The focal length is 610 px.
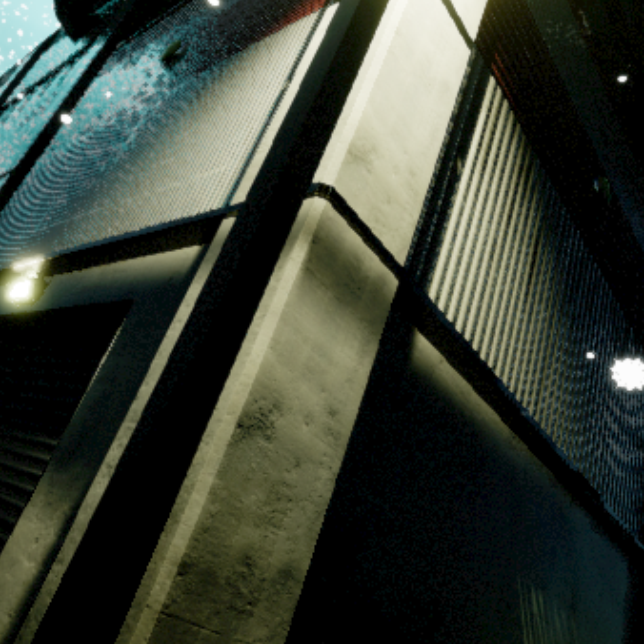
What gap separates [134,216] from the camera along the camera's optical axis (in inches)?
239

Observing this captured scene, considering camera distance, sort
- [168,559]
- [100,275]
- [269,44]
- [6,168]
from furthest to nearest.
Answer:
[6,168] → [269,44] → [100,275] → [168,559]

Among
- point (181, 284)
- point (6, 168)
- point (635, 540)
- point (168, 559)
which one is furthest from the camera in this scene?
point (6, 168)

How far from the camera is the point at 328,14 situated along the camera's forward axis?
210 inches

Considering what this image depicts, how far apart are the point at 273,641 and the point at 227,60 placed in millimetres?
6107

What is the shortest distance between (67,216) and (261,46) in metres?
3.19

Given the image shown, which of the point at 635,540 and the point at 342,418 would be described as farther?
the point at 635,540

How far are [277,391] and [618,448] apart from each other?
6.75m

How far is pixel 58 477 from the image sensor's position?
4220 millimetres

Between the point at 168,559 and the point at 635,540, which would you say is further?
the point at 635,540

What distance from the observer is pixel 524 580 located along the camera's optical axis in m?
6.18

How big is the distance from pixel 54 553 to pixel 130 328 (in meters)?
1.73

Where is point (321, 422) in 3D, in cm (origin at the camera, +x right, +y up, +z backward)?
(-2, -59, -369)

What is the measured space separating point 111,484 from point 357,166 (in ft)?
8.93

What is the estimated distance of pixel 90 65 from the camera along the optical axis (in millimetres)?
11184

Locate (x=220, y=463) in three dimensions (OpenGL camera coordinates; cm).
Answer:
(-53, -71, -308)

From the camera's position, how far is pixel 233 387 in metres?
3.26

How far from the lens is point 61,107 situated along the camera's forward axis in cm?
1070

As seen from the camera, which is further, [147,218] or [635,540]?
[635,540]

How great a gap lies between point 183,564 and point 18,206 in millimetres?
8211

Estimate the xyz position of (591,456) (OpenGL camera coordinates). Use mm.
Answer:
(3236, -1613, -7780)

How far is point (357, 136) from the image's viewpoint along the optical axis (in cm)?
408

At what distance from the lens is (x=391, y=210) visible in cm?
436
